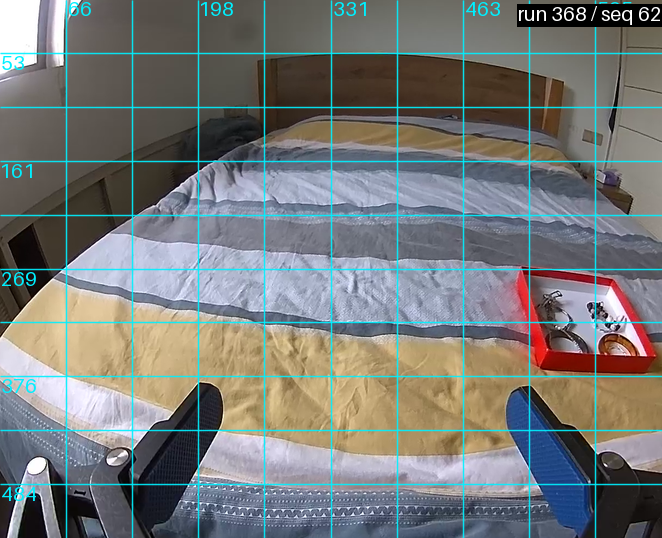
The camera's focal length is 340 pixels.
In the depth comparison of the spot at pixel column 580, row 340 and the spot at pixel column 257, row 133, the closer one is the spot at pixel column 580, row 340.
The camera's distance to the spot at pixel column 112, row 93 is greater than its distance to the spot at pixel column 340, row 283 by 65.7 cm.
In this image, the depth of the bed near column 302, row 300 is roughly 51.2 cm.
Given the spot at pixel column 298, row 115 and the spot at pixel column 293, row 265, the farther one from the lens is the spot at pixel column 298, row 115.
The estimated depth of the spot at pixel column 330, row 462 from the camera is 28.5 cm.
